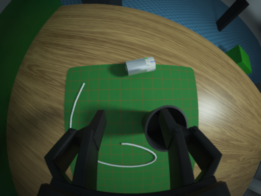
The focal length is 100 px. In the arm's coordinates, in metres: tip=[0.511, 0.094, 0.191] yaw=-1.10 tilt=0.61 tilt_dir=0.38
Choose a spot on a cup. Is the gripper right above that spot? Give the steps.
Cup: at (156, 126)
Where the gripper would land if lowered straight down: (129, 113)
Error right in the image ≈ 0.059 m
Error up in the image ≈ -0.031 m
Image right, in the arm's axes = (cos(yaw), sin(yaw)) = (cos(-1.10), sin(-1.10)) = (0.454, -0.891)
Image up, in the arm's axes = (-sin(yaw), cos(yaw)) = (0.891, 0.454)
Move = error right · image right + error up · image up = 0.059 · (0.454, -0.891) + (-0.031) · (0.891, 0.454) = (-0.001, -0.067) m
Goal = tip + move = (0.511, 0.094) + (-0.001, -0.067) = (0.510, 0.027) m
Distance to move = √((-0.001)² + (-0.067)²) = 0.067 m
Lined up (within 0.02 m)? 0.067 ≥ 0.02, so no
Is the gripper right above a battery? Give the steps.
Battery: at (140, 66)
Where the gripper would land if lowered straight down: (129, 113)
Error right in the image ≈ 0.023 m
Error up in the image ≈ 0.095 m
Image right, in the arm's axes = (cos(yaw), sin(yaw)) = (cos(-1.10), sin(-1.10)) = (0.454, -0.891)
Image up, in the arm's axes = (-sin(yaw), cos(yaw)) = (0.891, 0.454)
Move = error right · image right + error up · image up = 0.023 · (0.454, -0.891) + 0.095 · (0.891, 0.454) = (0.095, 0.023) m
Goal = tip + move = (0.511, 0.094) + (0.095, 0.023) = (0.606, 0.117) m
Distance to move = √(0.095² + 0.023²) = 0.098 m
Lined up (within 0.02 m)? 0.098 ≥ 0.02, so no
